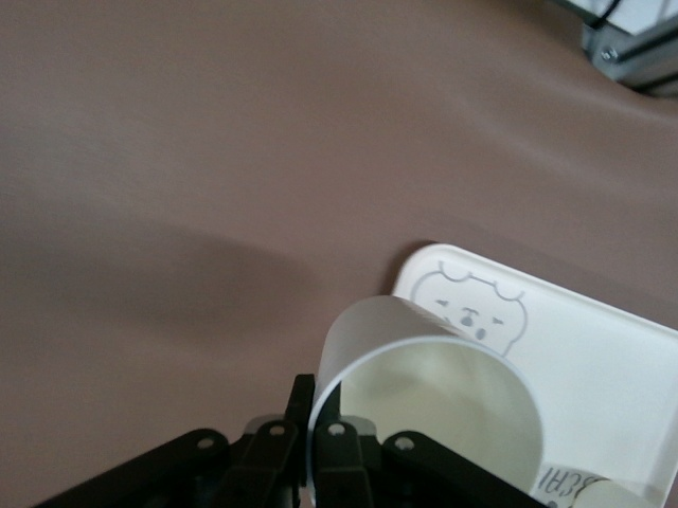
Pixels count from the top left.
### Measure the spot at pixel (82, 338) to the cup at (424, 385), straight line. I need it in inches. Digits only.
9

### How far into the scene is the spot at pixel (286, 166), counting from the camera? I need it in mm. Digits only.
292

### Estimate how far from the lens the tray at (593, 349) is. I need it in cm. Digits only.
35

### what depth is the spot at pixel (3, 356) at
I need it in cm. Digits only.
27

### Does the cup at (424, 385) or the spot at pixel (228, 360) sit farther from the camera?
spot at pixel (228, 360)

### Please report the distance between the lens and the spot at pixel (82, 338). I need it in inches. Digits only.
11

